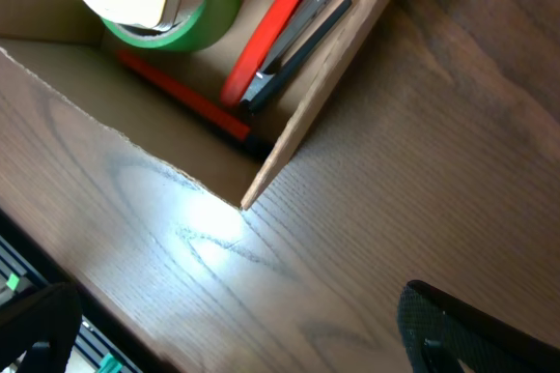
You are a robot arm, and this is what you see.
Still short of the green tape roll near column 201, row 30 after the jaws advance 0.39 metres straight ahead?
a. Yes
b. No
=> b
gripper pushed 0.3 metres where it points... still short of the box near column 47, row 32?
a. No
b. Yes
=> a
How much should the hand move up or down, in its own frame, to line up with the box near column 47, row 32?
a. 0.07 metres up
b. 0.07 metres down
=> a
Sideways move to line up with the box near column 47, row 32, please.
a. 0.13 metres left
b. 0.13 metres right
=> a
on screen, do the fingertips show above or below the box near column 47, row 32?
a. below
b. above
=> a
